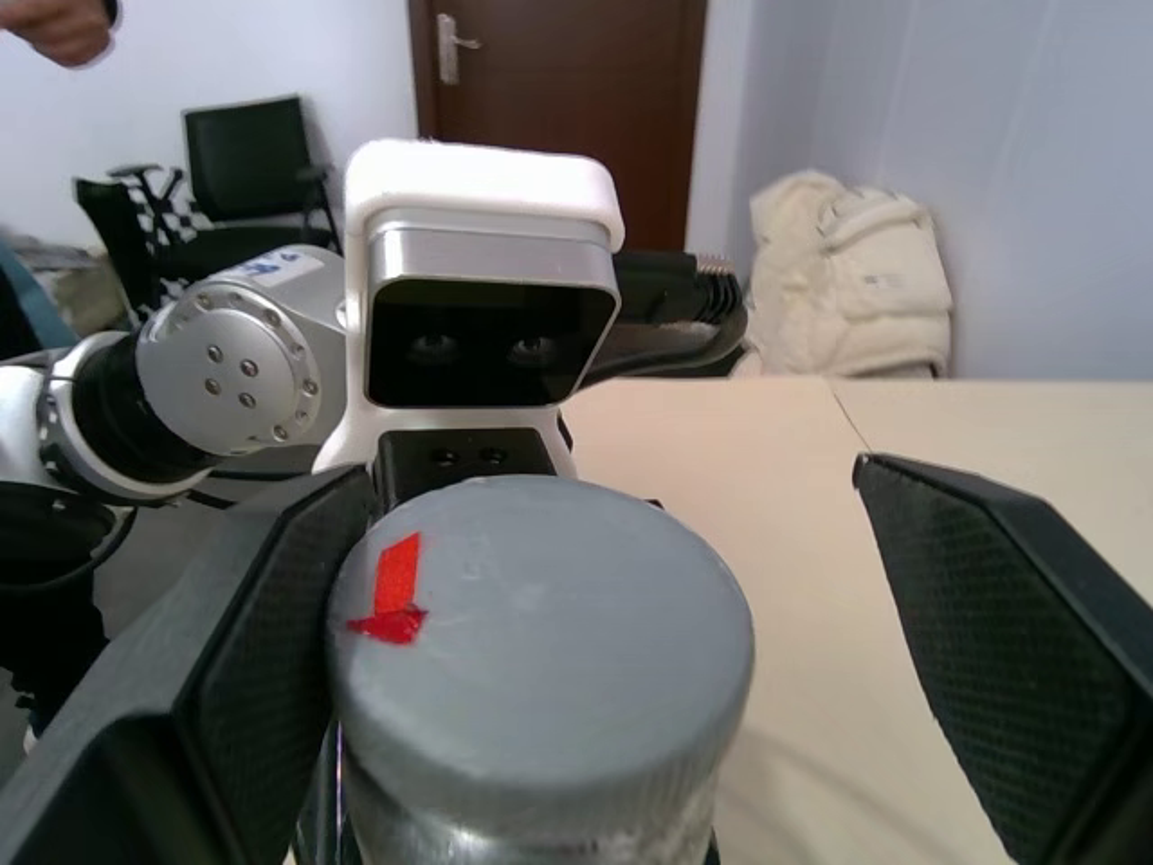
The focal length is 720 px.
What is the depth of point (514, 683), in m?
0.07
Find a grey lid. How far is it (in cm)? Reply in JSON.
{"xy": [566, 694], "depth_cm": 6.7}
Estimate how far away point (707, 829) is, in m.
0.08
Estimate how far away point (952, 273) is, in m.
1.04
